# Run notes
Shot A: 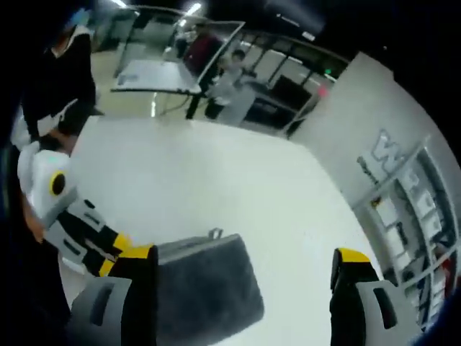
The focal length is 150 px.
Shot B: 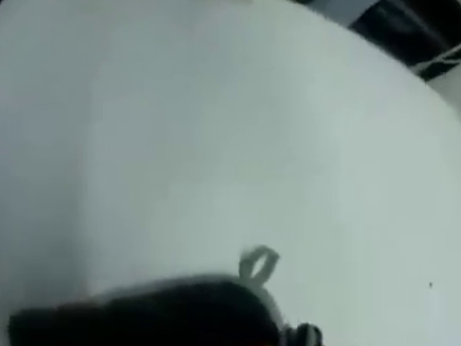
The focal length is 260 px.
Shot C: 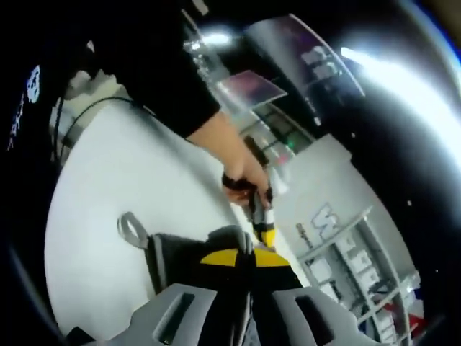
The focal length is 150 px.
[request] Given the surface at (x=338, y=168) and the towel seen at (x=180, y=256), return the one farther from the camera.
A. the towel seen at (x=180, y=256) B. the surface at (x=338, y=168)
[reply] B
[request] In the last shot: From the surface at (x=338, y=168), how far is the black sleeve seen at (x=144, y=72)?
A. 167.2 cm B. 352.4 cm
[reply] B
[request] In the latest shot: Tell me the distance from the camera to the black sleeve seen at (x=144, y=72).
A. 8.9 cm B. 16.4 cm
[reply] B
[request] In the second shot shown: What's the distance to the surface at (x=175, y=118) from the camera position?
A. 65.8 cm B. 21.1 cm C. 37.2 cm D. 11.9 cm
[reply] B
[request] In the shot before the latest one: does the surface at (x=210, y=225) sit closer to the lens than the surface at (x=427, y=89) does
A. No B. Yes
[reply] B
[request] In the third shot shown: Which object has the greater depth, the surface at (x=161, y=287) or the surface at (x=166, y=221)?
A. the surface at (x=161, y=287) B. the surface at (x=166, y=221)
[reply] B
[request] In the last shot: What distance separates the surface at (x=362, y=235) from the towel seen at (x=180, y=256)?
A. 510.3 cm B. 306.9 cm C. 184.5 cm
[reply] B
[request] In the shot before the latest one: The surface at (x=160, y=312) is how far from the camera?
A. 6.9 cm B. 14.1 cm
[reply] B
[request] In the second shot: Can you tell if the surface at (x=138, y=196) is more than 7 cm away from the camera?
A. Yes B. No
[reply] A
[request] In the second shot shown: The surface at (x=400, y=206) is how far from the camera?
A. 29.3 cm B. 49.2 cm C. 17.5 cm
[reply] A
